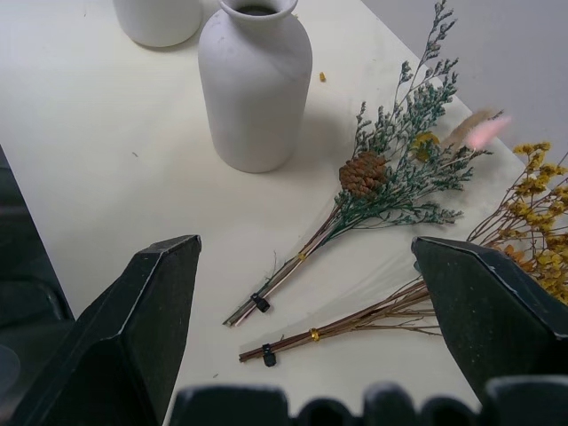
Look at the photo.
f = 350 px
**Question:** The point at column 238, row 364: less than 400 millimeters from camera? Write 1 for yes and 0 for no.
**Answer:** 1

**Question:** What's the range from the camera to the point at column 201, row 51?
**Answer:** 224 millimeters

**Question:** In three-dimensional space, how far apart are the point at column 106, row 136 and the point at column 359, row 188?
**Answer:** 219 millimeters

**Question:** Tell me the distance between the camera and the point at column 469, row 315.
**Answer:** 77 millimeters

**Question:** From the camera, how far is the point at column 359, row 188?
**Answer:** 279 millimeters

